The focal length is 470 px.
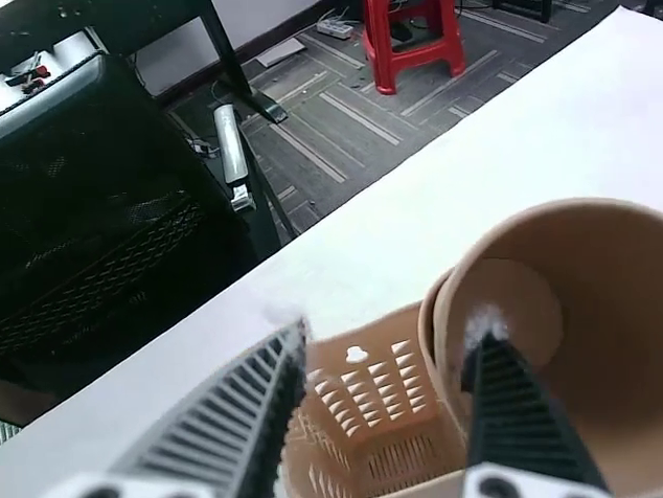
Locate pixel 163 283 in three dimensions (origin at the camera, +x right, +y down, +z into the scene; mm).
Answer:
(-253, 51, 714)

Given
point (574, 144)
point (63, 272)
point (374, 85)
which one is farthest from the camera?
point (374, 85)

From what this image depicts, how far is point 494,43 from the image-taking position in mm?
1656

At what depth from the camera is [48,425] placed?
40.7cm

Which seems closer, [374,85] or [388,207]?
[388,207]

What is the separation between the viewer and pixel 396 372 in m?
0.28

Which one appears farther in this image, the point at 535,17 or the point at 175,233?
the point at 535,17

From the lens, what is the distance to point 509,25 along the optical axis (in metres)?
1.69

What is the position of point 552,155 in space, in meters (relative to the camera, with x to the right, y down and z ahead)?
(0.207, -0.088, 0.451)

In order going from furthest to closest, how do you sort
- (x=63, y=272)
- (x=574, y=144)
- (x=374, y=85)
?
(x=374, y=85)
(x=63, y=272)
(x=574, y=144)

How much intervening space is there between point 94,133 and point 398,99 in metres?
1.29

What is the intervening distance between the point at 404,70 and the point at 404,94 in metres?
0.12

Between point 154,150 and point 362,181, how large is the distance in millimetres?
973

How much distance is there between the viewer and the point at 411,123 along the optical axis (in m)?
1.52

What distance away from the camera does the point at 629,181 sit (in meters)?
0.42

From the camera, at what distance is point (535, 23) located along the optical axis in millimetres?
1668

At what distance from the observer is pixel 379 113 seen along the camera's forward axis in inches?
62.02

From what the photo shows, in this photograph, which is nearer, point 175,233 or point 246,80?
point 175,233

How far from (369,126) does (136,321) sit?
1055 millimetres

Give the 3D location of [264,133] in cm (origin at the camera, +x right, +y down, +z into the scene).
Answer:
(-23.4, -40.0, 163.7)

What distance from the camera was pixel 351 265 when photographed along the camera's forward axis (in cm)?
43.3

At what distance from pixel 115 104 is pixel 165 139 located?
80 mm

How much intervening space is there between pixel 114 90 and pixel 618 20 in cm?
53.5
